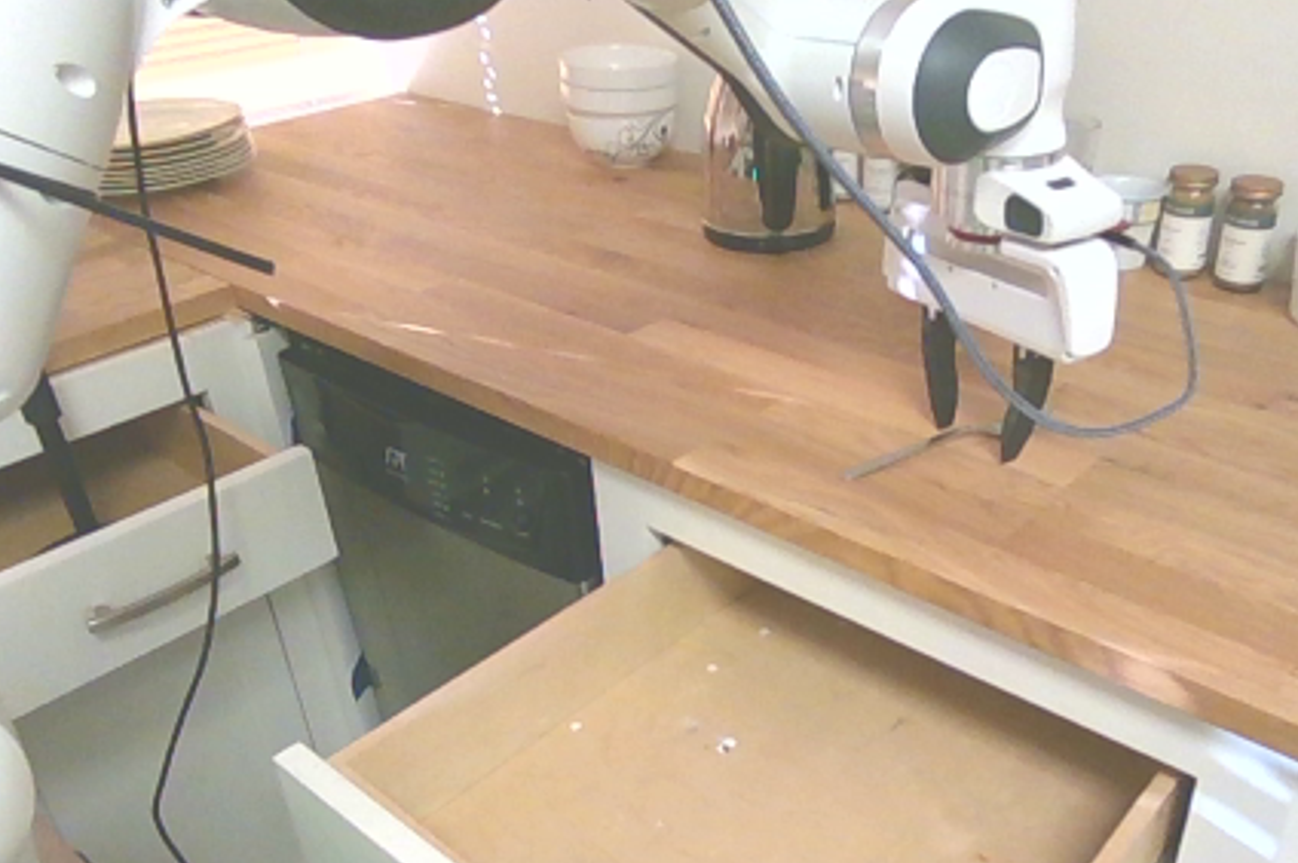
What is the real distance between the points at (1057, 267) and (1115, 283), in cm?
4.5
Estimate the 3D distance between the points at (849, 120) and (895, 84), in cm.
4.3
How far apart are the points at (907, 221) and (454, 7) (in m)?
0.53
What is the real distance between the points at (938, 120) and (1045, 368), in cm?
21.4
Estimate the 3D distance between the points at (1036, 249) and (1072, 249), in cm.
2.2
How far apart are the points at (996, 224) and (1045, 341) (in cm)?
8.2
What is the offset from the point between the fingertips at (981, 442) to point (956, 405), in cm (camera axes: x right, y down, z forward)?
-1.5, -3.0, 2.3
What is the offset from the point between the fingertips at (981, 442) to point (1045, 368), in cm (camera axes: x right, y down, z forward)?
2.9, -4.5, -8.1
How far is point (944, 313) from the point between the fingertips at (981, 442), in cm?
10.0
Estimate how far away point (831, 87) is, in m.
0.70
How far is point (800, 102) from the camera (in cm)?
71.7
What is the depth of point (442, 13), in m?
0.37
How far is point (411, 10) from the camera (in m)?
0.37
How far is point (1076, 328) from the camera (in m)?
0.75
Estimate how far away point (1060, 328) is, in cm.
76.4
